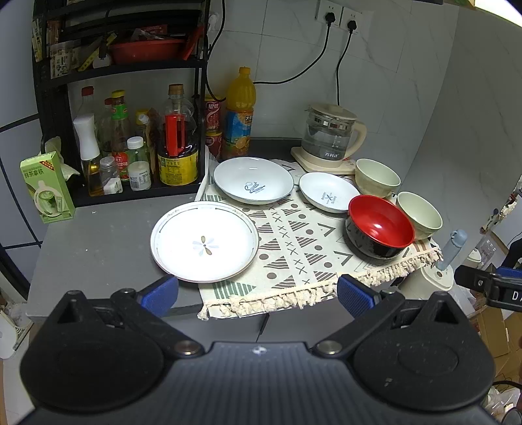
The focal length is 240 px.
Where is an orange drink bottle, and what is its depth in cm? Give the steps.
Location: (240, 111)
Edges: (227, 112), (253, 114)
Apparent span = √((253 - 227)² + (114 - 112)²) = 26 px
Actual span ≈ 6.8 cm
Distance from the camera = focal length · actual span / apparent span = 240 · 6.8 / 26 = 62.8 cm
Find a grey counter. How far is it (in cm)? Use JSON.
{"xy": [98, 242], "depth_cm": 41.4}
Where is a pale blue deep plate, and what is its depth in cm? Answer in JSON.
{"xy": [253, 184], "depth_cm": 62.1}
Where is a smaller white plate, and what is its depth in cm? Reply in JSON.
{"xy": [328, 196], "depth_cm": 62.6}
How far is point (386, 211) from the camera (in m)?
0.52
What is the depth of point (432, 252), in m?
0.54
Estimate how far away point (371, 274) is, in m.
0.45
